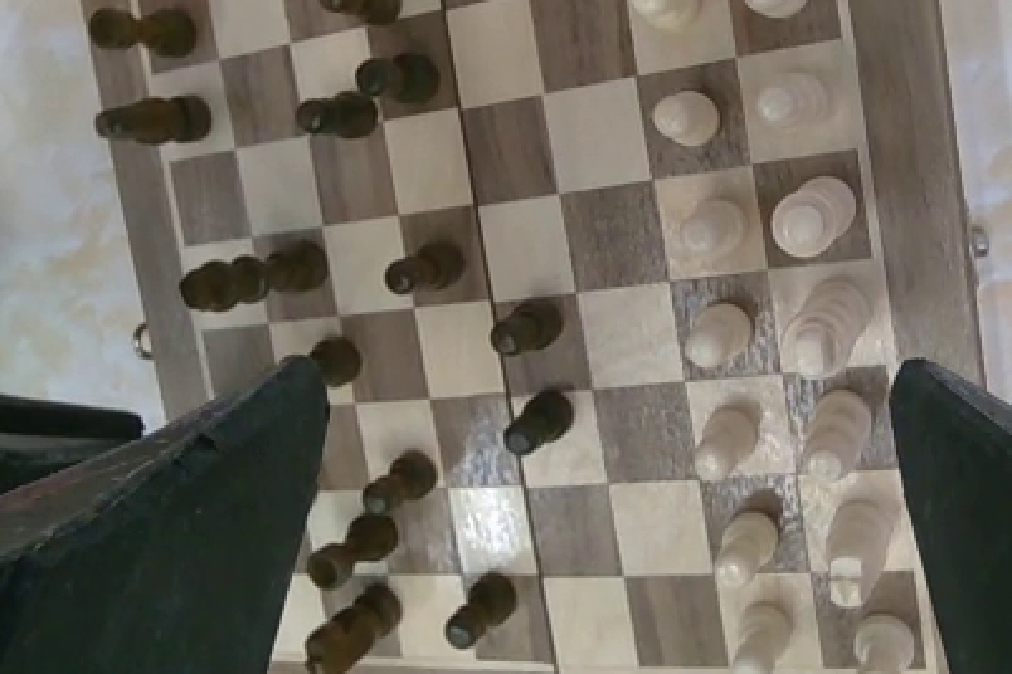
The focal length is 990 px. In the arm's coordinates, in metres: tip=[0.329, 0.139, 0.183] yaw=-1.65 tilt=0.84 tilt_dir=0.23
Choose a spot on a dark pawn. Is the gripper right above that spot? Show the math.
Dark pawn: at (492, 602)
Where the gripper would land: (779, 278)
Offset right in the picture ≈ -0.091 m
Offset up in the picture ≈ -0.109 m
Picture right, in the arm's axes = (cos(yaw), sin(yaw)) = (cos(-1.65), sin(-1.65)) = (-0.079, -0.997)
Picture up, in the arm's axes = (-sin(yaw), cos(yaw)) = (0.997, -0.079)
Move = offset right × picture right + offset up × picture up = -0.091 × (-0.079, -0.997) + (-0.109) × (0.997, -0.079) = (-0.101, 0.099) m
Goal = tip + move = (0.329, 0.139) + (-0.101, 0.099) = (0.228, 0.238) m
Length of the move = √((-0.101)² + 0.099²) = 0.141 m
Lined up (within 0.02 m)? 0.141 ≥ 0.02, so no
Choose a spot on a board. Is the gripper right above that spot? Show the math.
Board: at (537, 164)
Where the gripper would land: (779, 278)
Offset right in the picture ≈ -0.075 m
Offset up in the picture ≈ 0.032 m
Picture right, in the arm's axes = (cos(yaw), sin(yaw)) = (cos(-1.65), sin(-1.65)) = (-0.079, -0.997)
Picture up, in the arm's axes = (-sin(yaw), cos(yaw)) = (0.997, -0.079)
Move = offset right × picture right + offset up × picture up = -0.075 × (-0.079, -0.997) + 0.032 × (0.997, -0.079) = (0.038, 0.072) m
Goal = tip + move = (0.329, 0.139) + (0.038, 0.072) = (0.367, 0.211) m
Length of the move = √(0.038² + 0.072²) = 0.081 m
Lined up (within 0.02 m)? 0.081 ≥ 0.02, so no
